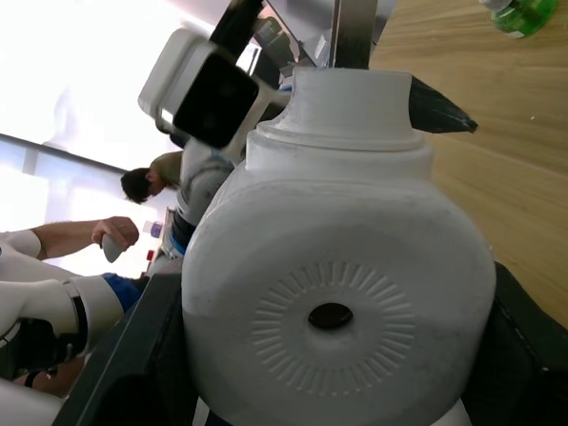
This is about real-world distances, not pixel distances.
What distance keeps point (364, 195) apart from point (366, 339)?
28 millimetres

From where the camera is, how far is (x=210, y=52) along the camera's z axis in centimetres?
15.5

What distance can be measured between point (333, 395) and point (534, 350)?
0.119 ft

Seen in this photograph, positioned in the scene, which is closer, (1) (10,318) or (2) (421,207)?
(2) (421,207)

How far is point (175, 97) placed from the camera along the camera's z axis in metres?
0.160

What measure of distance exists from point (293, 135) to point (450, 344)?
0.155 ft

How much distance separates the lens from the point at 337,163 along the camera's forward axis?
0.063m

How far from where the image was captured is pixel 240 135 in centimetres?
18.5

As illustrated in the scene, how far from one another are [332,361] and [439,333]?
0.068ft

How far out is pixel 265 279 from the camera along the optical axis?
0.063 m

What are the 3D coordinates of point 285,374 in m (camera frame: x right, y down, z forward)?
(0.000, 0.031, 0.071)

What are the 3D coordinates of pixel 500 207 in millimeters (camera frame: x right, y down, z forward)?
(184, -5, 311)

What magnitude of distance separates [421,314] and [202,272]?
0.039m

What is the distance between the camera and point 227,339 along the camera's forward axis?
67 mm

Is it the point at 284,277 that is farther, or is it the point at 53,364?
the point at 53,364

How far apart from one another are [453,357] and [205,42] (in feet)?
0.494

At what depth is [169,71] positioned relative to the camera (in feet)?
0.519

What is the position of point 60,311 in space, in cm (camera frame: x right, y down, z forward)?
(-17.9, 7.9, 29.4)

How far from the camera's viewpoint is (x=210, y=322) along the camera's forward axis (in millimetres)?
66

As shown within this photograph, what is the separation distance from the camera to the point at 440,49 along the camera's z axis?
1.479 feet

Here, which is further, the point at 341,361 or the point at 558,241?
the point at 558,241
